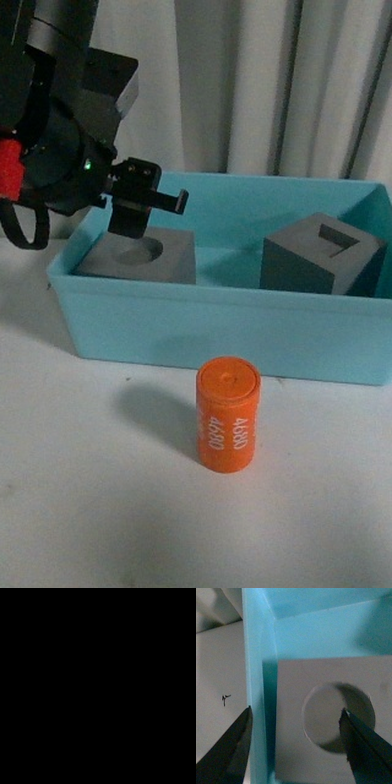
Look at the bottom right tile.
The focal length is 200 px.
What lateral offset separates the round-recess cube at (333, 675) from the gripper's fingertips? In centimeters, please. 3.7 to the right
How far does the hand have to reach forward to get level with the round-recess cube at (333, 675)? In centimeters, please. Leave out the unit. 5.0
